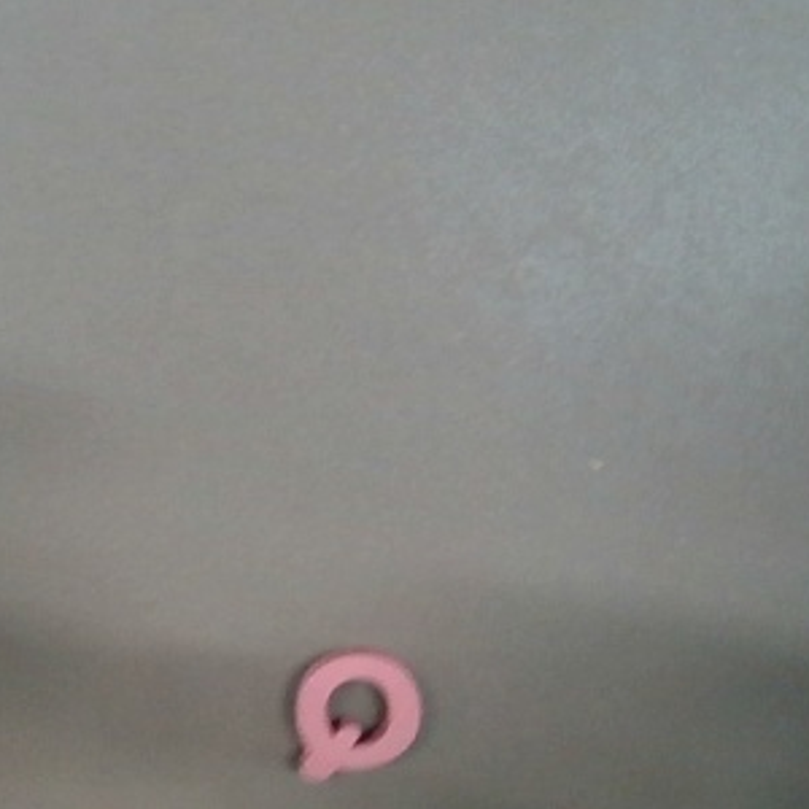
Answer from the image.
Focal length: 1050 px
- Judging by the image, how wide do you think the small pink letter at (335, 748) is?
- approx. 3.3 centimeters
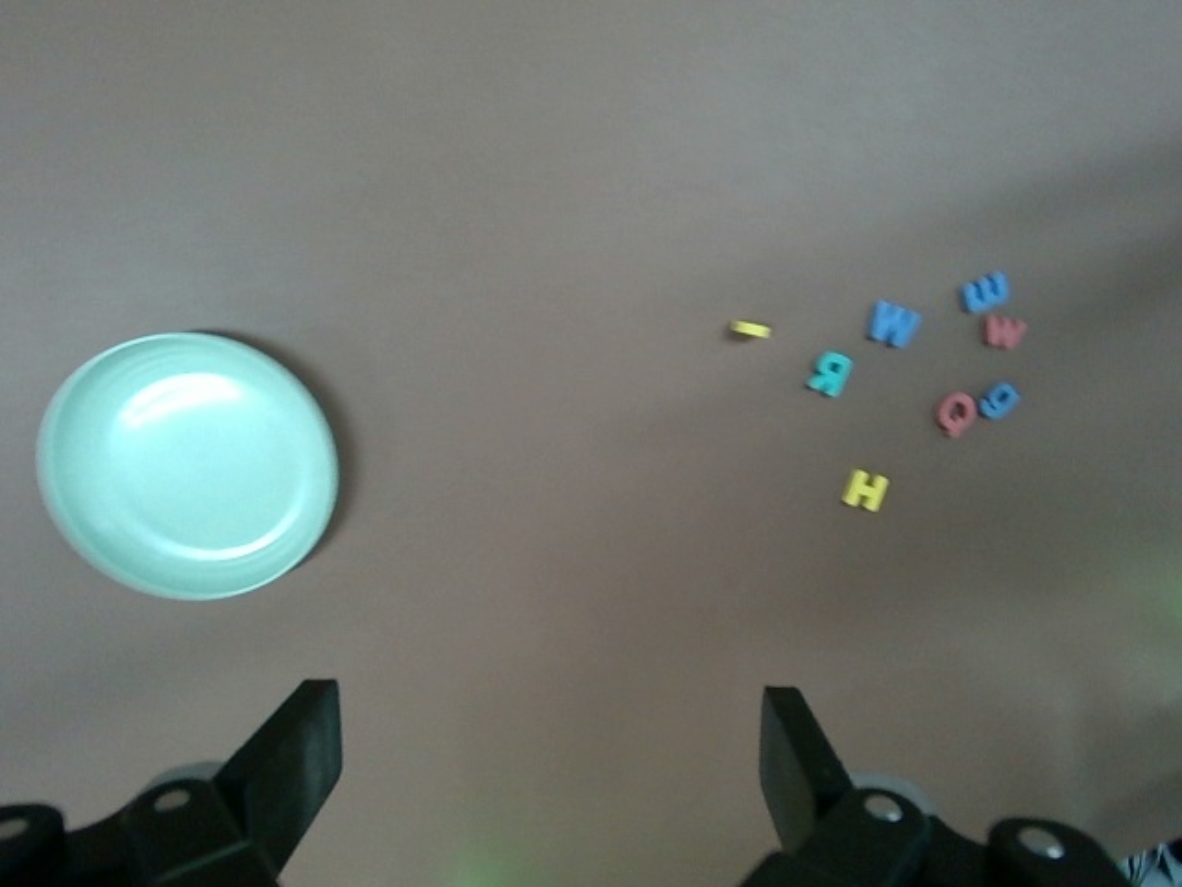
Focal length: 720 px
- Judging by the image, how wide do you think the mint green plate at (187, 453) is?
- approx. 20.5 centimeters
